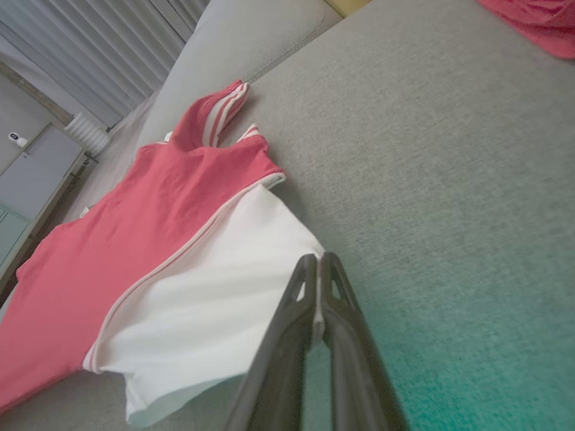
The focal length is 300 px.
<question>How far is the sleeve @ (214, 299) from pixel (406, 128)? [m]</question>
<answer>0.139 meters</answer>
<question>Distance of the sleeve @ (214, 299) from the lens? [m]</question>
<answer>0.149 meters</answer>
<question>distance from pixel (504, 257) to pixel (30, 378)? [m]</question>
<answer>0.311 meters</answer>
<question>Pixel (409, 137) is how far from the camera? [m]</question>
<answer>0.161 meters</answer>
<question>Please determine whether pixel (504, 257) is closer to the camera than pixel (103, 85). Write 1 for yes and 0 for no.</question>
<answer>1</answer>
<question>From the camera's viewpoint, is pixel (30, 378) closer in than pixel (406, 128)? Write 1 for yes and 0 for no.</question>
<answer>0</answer>
